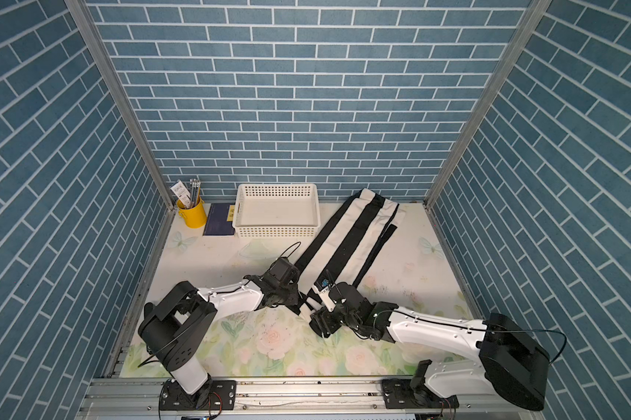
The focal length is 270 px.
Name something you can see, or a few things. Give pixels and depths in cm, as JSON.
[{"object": "white paper tag in cup", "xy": [179, 188], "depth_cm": 105.3}, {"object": "aluminium front rail", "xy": [101, 396], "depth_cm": 76.1}, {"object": "white plastic basket", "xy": [260, 210], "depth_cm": 120.3}, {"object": "pens in cup", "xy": [194, 184], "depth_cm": 104.4}, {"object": "yellow pen cup", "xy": [195, 216], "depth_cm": 108.4}, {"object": "dark blue notebook", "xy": [217, 223], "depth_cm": 113.2}]
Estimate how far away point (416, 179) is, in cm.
118.4
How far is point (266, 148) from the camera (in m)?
1.05
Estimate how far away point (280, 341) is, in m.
0.85
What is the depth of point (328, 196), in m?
1.25
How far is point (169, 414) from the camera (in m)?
0.73
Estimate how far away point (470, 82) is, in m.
0.87
